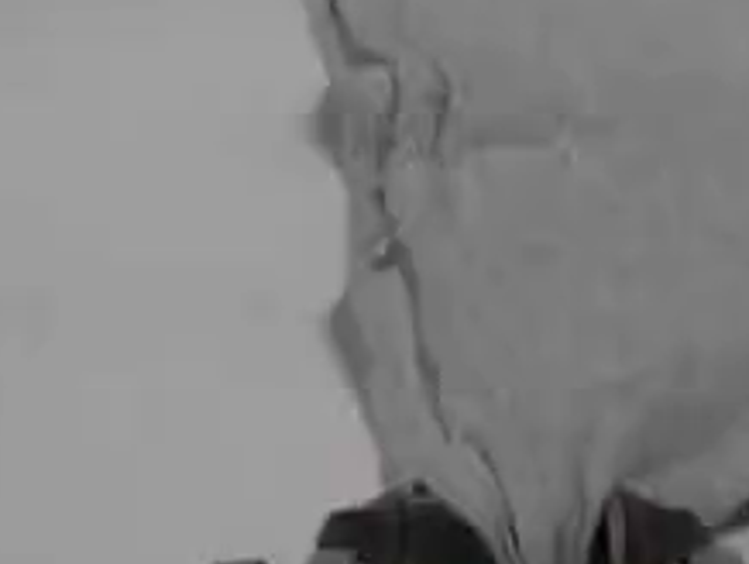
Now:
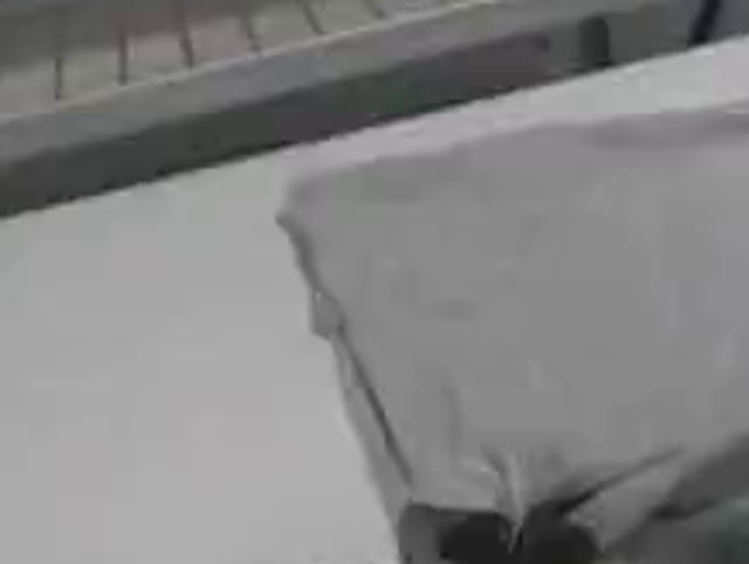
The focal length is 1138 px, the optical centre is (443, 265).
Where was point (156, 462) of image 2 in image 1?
out of view
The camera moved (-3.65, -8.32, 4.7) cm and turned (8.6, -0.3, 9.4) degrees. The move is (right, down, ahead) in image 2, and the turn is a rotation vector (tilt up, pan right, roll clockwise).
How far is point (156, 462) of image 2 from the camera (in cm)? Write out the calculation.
In image 1: out of view, so can't triangulate
Depth: about 39.8 cm
